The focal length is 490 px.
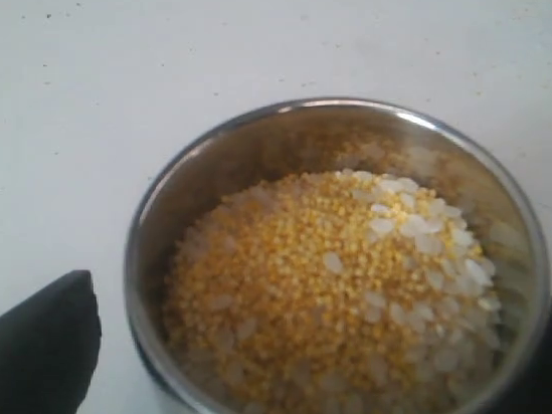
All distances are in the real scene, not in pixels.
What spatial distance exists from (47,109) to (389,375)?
0.225m

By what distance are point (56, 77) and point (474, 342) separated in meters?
0.254

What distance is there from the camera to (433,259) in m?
0.101

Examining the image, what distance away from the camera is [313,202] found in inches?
4.65

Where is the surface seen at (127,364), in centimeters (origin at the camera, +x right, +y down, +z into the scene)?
(-4.6, 4.8, 15.8)

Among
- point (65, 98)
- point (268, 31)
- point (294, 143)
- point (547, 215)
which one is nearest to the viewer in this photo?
point (294, 143)

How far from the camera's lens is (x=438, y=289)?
9.5 centimetres

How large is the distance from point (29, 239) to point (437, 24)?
0.744 feet

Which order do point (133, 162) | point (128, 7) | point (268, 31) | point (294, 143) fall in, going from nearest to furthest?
point (294, 143), point (133, 162), point (268, 31), point (128, 7)

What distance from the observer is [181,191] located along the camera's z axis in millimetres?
117

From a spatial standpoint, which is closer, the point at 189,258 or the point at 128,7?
the point at 189,258

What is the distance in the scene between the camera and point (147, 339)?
0.288 ft

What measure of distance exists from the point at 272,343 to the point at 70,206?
0.141 m

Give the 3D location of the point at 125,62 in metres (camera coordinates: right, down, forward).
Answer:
(-0.083, -0.079, 0.270)

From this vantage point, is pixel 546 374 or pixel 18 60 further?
pixel 18 60

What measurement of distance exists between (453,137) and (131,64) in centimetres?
20.9

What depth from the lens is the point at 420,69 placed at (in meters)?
0.242

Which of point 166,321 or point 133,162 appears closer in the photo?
point 166,321

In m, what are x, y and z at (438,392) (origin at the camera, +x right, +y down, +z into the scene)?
(0.027, 0.031, 0.085)

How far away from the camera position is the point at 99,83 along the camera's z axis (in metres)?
0.260

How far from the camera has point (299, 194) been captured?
12.0cm

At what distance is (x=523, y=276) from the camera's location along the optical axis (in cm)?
9.0
